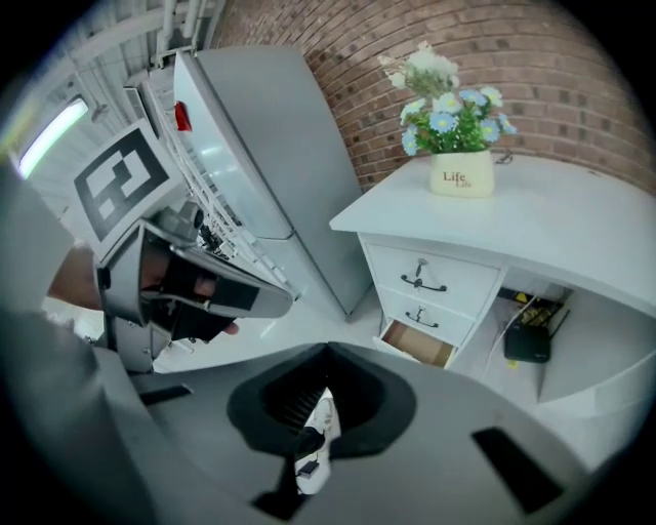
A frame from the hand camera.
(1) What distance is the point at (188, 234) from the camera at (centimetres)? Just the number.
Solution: 9.9
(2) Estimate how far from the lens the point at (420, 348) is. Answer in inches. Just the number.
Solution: 22.3
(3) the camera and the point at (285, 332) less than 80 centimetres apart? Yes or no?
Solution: no
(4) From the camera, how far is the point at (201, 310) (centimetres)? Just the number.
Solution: 8.8
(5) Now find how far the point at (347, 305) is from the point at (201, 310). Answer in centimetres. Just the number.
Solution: 89.2
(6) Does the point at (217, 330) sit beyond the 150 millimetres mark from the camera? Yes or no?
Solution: no
